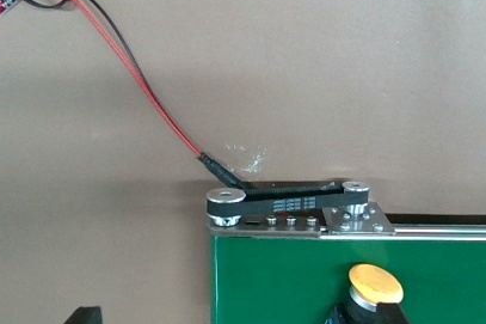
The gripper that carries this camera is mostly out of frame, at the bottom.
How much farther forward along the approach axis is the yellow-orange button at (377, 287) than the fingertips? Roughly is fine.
Close to 15 centimetres.
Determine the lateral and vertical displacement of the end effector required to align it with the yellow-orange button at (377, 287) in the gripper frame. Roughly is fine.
It's 8 centimetres right and 5 centimetres down in the gripper's frame.
